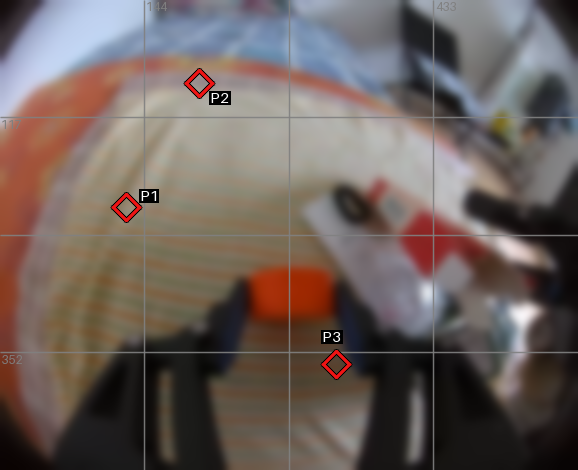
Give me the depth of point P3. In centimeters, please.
About 12.2 centimeters.

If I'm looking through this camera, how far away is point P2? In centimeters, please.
About 21.4 centimeters.

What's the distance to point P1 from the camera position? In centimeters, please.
About 12.4 centimeters.

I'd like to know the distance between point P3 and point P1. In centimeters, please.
About 17.7 centimeters.

